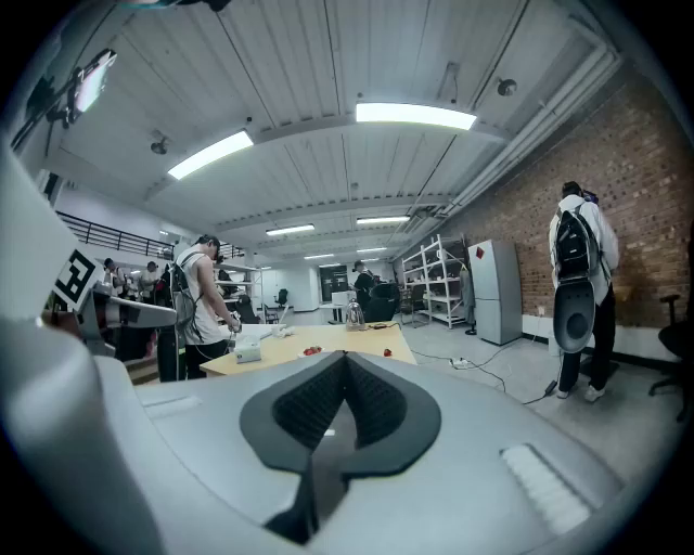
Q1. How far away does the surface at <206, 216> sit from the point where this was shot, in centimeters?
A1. 287.3 centimeters

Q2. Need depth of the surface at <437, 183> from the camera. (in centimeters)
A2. 273.9 centimeters

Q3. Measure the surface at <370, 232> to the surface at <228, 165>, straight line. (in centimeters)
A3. 384.2 centimeters

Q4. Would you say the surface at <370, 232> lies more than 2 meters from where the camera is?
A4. yes

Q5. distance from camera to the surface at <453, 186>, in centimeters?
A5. 281.1 centimeters

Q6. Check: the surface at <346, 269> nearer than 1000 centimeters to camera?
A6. yes

